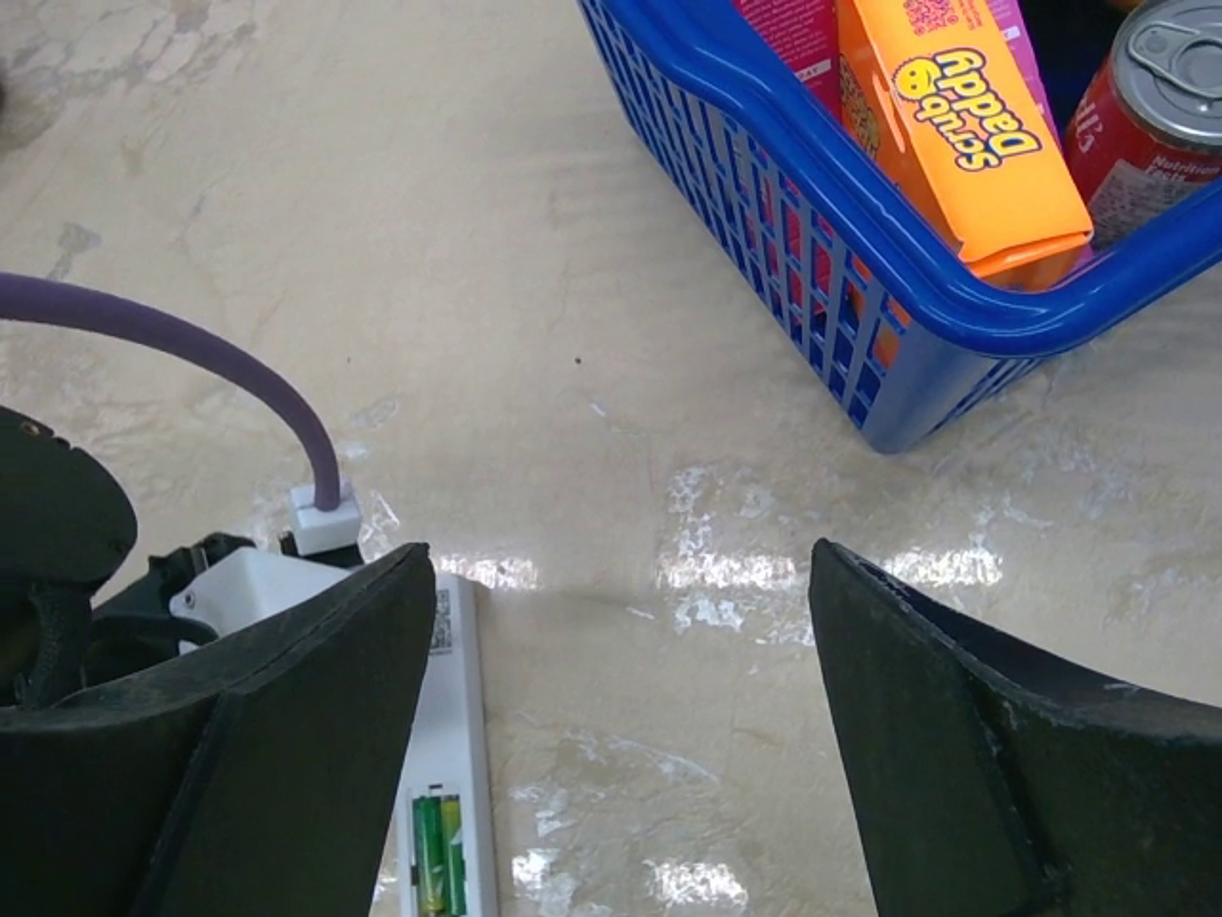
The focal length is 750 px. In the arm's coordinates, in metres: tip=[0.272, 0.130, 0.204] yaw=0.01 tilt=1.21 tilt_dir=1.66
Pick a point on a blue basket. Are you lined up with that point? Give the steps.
Blue basket: at (961, 325)
Going straight down, the gripper lands at: (712, 650)
Gap right in the image ≈ 0.066 m
Gap up in the image ≈ 0.036 m
Image right, in the arm's axes = (cos(yaw), sin(yaw)) = (cos(0.01), sin(0.01)) = (1.000, 0.010)
Image up, in the arm's axes = (-sin(yaw), cos(yaw)) = (-0.010, 1.000)
Move = gap right * image right + gap up * image up = 0.066 * (1.000, 0.010) + 0.036 * (-0.010, 1.000) = (0.066, 0.037) m
Target = tip + move = (0.272, 0.130) + (0.066, 0.037) = (0.338, 0.167) m
Distance to move = sqrt(0.066^2 + 0.037^2) = 0.076 m
Lined up (within 0.02 m)? 0.076 >= 0.02, so no
